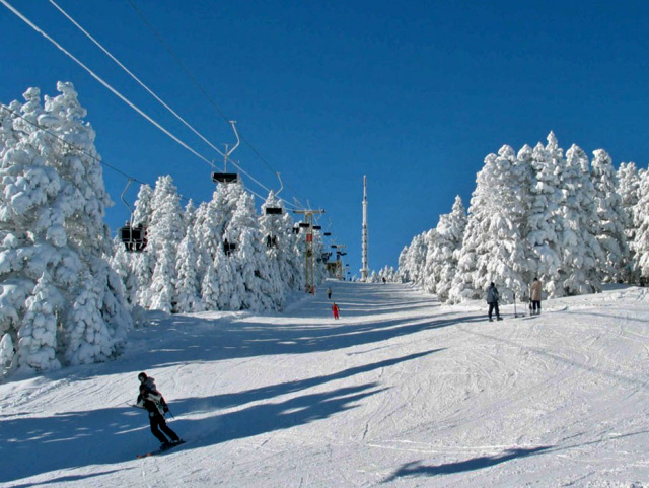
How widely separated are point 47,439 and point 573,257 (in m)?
33.0

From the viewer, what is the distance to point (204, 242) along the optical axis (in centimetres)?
4919

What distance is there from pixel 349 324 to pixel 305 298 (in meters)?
35.4

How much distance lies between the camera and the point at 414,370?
622 inches

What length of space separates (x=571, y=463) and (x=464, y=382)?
19.5ft

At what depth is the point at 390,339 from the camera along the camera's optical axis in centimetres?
2314

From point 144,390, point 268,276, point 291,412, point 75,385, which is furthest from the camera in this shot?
point 268,276

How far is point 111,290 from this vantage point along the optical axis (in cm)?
2469

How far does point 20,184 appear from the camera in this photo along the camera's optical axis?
838 inches

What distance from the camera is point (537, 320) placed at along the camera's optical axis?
20.9 meters

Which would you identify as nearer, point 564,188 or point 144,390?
point 144,390

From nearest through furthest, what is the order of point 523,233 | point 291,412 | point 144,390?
1. point 144,390
2. point 291,412
3. point 523,233

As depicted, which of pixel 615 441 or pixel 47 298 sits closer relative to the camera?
pixel 615 441

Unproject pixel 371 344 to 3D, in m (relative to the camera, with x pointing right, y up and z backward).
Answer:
(2.01, -4.28, -22.50)

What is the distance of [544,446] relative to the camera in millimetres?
8836

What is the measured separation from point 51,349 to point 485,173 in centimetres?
2960

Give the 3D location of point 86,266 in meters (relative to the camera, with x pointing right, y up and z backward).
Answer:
(-10.77, -1.01, -23.89)

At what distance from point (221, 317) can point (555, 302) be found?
21559 millimetres

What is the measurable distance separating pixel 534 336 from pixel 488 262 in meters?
19.9

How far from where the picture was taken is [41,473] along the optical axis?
34.1 feet

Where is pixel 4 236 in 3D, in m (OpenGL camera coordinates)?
(-13.23, 0.29, -21.83)

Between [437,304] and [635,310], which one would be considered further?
[437,304]

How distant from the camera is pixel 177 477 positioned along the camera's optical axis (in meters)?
9.31
